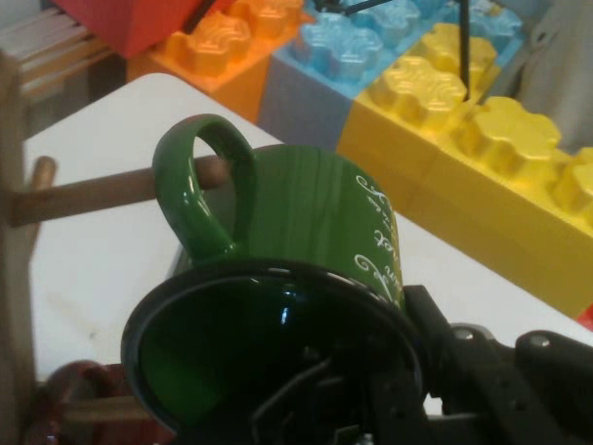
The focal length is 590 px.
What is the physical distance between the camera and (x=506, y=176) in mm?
1030

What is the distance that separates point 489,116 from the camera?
104.9 cm

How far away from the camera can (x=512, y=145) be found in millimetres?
1008

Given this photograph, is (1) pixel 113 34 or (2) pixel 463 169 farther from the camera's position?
(2) pixel 463 169

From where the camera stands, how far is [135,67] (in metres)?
1.01

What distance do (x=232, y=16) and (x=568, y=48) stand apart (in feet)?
2.02

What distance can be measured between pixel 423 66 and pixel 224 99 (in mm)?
403

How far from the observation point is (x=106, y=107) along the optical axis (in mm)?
690

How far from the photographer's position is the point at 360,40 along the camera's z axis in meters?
1.15

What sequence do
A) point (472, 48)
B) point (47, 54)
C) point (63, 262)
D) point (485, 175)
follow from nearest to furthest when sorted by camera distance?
point (63, 262), point (47, 54), point (485, 175), point (472, 48)

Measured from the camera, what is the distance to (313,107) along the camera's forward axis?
112.9 centimetres

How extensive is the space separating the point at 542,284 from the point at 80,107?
0.92 meters

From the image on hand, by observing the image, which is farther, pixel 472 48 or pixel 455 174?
pixel 472 48

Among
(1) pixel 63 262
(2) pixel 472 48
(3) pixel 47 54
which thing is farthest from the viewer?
(2) pixel 472 48

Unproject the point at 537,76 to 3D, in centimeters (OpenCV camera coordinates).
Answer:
(46.5, -28.1, 115.0)

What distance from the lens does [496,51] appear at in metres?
1.37

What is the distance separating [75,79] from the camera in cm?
104.5

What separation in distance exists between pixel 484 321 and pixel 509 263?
0.54 meters

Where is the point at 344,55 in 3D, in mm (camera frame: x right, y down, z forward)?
(88, -309, 1093)

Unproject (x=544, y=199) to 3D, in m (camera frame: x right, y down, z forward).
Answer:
(0.426, -0.040, 1.023)

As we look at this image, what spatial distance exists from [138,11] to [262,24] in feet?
1.07

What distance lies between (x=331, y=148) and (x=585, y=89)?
18.80 inches

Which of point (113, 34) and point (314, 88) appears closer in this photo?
point (113, 34)
